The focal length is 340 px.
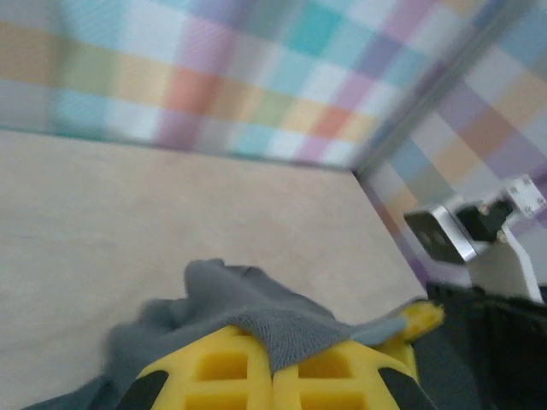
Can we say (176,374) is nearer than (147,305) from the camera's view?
Yes

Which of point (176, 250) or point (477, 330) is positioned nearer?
point (477, 330)

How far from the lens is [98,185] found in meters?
0.532

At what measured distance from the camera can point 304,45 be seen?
609mm

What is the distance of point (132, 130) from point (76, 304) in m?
0.341

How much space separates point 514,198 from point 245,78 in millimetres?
525

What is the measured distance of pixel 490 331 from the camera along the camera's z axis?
0.183m

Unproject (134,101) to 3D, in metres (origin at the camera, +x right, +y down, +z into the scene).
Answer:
(-0.233, -0.183, 0.580)

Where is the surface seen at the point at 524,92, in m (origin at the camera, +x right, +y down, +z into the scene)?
(0.517, -0.229, 0.671)

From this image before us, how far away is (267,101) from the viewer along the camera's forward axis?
0.681 meters

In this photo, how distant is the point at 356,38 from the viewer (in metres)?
0.633

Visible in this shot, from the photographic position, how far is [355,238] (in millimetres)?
754

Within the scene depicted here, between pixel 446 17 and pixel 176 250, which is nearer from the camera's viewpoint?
pixel 176 250

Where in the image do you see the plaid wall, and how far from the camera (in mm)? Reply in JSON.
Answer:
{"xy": [256, 77], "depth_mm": 628}

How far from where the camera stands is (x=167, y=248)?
1.698ft

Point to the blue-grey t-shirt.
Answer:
(248,299)

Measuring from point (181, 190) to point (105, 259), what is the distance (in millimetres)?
191

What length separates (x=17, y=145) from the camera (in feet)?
1.677

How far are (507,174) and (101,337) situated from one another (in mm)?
789
